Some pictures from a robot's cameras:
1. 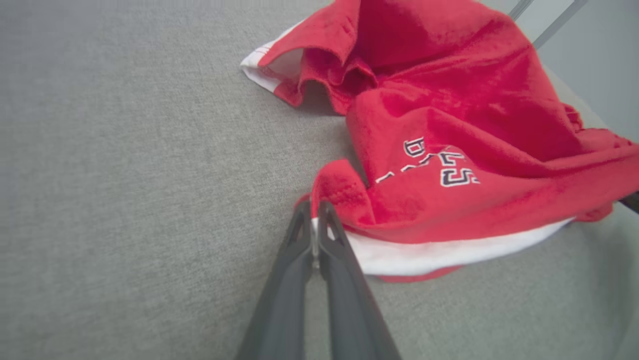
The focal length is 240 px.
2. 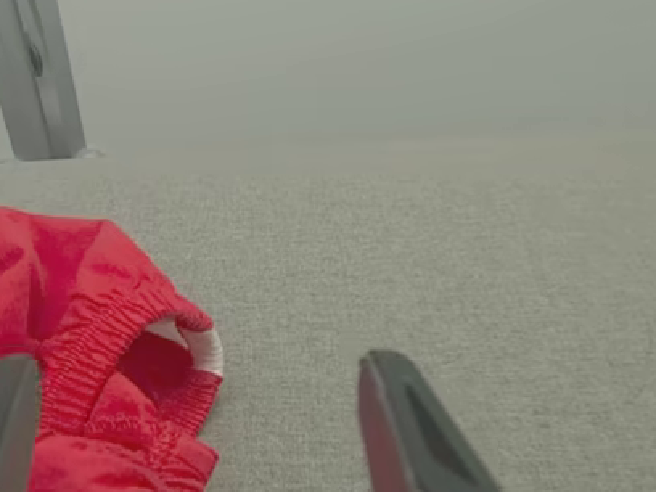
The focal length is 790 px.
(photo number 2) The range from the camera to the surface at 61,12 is 27in.
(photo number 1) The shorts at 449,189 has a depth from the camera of 5in.
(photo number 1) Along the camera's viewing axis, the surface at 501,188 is 5in out.
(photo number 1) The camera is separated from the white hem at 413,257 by 5in.
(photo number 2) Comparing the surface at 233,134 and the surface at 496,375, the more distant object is the surface at 233,134.
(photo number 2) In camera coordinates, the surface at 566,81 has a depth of 29in.
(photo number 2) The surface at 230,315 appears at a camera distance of 12in.
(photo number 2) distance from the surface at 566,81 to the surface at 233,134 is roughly 12in
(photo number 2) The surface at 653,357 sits 11in from the camera.
